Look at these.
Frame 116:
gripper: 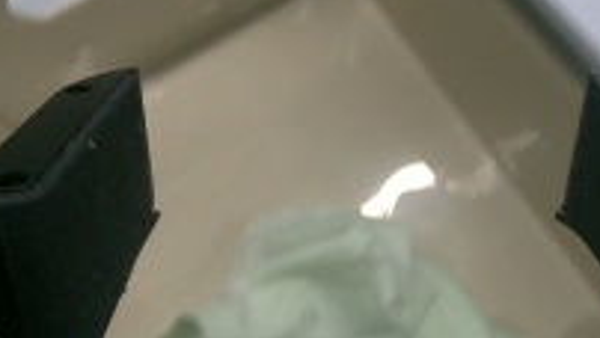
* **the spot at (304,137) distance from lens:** 265 mm
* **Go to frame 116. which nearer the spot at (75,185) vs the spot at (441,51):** the spot at (75,185)
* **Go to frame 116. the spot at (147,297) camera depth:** 253 mm
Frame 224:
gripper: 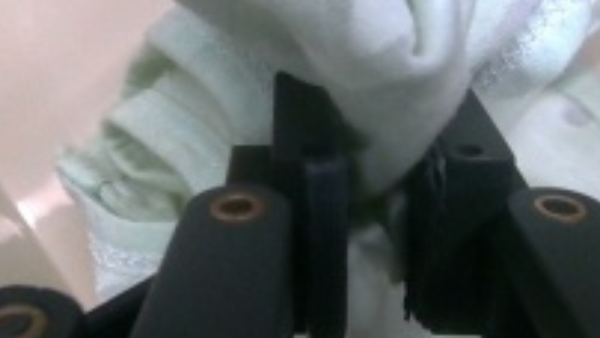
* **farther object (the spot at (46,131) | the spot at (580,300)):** the spot at (46,131)
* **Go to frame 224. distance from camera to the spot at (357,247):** 101 mm
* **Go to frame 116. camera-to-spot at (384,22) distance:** 278 mm
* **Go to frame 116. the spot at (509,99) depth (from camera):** 223 mm
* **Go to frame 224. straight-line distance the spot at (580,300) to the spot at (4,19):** 163 mm
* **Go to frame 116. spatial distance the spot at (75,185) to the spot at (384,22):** 215 mm
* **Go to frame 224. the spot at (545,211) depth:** 80 mm
